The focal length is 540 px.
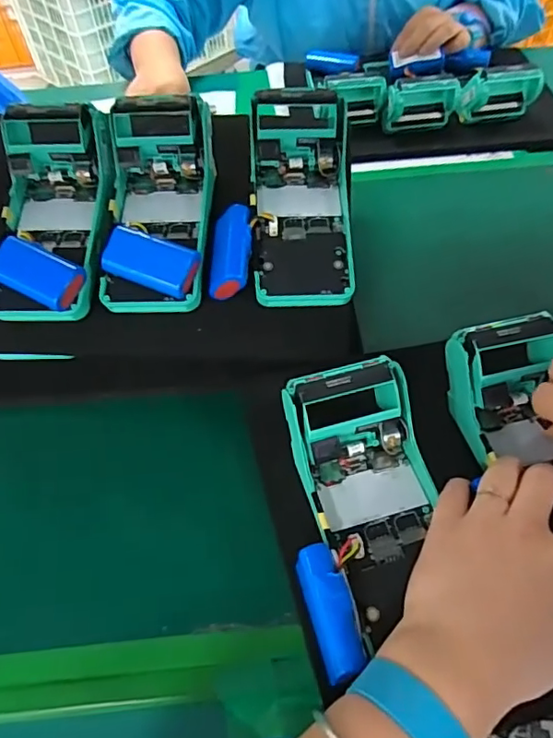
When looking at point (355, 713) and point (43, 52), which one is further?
point (43, 52)

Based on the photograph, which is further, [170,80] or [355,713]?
[170,80]

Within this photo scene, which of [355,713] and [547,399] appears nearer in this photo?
[355,713]

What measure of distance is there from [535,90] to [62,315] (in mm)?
592

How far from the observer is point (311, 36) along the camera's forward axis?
79.6 cm

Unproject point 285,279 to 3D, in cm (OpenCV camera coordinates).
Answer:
(0.6, -6.6, 40.2)

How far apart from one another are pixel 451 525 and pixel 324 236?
0.232m

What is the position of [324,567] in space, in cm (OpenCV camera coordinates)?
(2.7, 11.0, 30.2)

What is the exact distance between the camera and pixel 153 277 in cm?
39.0

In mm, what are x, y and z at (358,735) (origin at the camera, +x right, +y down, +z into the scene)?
(33, 150, 223)

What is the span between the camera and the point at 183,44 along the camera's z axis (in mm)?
747

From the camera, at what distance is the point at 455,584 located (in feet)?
0.897

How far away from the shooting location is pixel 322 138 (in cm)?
42.7

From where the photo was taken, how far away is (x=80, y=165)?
435 mm

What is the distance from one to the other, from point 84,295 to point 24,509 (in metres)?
0.188

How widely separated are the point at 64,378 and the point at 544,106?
657mm

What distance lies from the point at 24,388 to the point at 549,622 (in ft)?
1.338

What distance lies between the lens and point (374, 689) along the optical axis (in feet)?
0.823

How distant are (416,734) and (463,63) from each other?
747mm

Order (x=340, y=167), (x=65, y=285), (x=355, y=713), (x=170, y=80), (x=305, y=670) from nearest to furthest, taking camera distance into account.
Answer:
(x=355, y=713) < (x=305, y=670) < (x=65, y=285) < (x=340, y=167) < (x=170, y=80)

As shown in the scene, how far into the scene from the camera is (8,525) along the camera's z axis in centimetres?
44.2

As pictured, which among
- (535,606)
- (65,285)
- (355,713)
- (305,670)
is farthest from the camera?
(65,285)

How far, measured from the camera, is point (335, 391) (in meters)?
0.331
